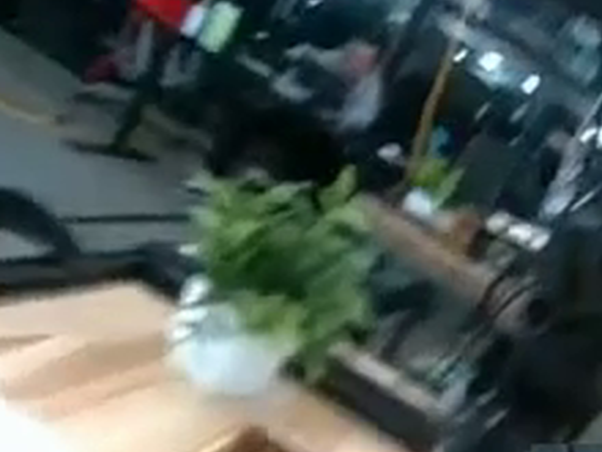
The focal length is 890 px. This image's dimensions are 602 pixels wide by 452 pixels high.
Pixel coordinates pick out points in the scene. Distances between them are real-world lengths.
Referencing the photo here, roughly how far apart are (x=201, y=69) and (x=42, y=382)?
377.5cm

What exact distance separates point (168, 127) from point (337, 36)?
893mm

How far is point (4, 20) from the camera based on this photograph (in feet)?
15.15

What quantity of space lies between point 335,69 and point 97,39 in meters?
1.17

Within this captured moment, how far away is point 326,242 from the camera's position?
68.5 centimetres

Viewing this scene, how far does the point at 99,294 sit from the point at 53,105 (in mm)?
3902

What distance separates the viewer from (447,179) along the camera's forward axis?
265.7cm

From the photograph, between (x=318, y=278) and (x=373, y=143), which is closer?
(x=318, y=278)

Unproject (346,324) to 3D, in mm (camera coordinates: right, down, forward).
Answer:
(36, 75, 681)

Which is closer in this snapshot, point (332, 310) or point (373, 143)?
point (332, 310)

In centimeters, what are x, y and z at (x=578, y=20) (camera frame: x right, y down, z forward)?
(118.3, -88.1, 374.7)

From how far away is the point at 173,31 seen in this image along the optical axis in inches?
170.06

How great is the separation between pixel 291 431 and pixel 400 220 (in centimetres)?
166.8

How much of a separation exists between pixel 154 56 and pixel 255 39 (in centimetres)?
49.8

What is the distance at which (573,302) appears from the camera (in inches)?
23.10

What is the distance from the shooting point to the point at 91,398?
1.933ft

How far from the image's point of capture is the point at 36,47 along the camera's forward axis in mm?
4585

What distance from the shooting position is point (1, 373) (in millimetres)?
564

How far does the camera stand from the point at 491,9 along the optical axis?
3.87 meters

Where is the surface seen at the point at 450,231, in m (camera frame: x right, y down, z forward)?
(0.403, 0.013, 2.383)
